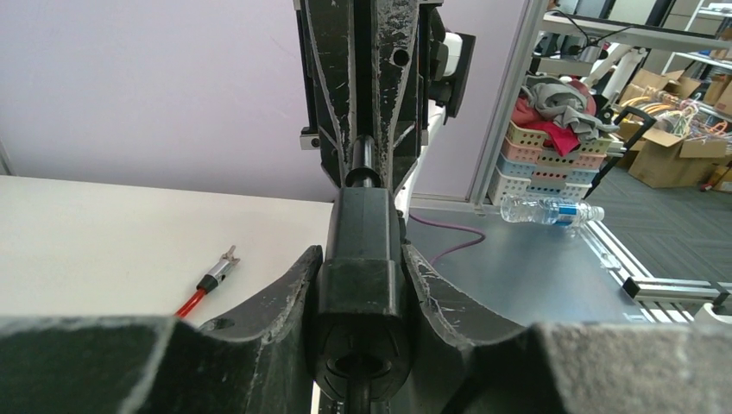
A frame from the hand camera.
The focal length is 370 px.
Input: how far the black lock at pixel (358, 289) from the spot at pixel (34, 113)
I need it in cm. Roughly is fine.
Output: Around 93 cm
Input: The black lock at pixel (358, 289) vs the spot at pixel (670, 73): is the first one farther from the camera? Reply YES or NO.
Output: NO
Input: What is the distance between the camera and the spot at pixel (351, 303)? I need it in cm. Roughly is fine.
Output: Around 9 cm
Input: Tell me the distance from the viewpoint to the spot at pixel (413, 251). I need it in cm. Roughly is fine.
Output: Around 13 cm
Input: Camera distance of the spot at pixel (292, 167)? I need it in cm. Roughly is fine.
Output: Around 81 cm
